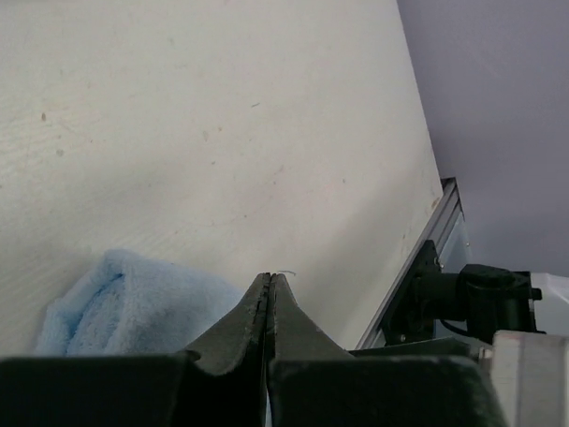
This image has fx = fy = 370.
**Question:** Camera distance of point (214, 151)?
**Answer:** Roughly 26.8 cm from the viewpoint.

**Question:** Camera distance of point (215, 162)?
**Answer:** Roughly 26.8 cm from the viewpoint.

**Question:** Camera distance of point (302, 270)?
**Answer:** Roughly 33.5 cm from the viewpoint.

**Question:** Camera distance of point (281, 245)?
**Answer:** Roughly 31.5 cm from the viewpoint.

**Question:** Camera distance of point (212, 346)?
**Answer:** Roughly 7.8 cm from the viewpoint.

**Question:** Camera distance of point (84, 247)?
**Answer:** Roughly 19.6 cm from the viewpoint.

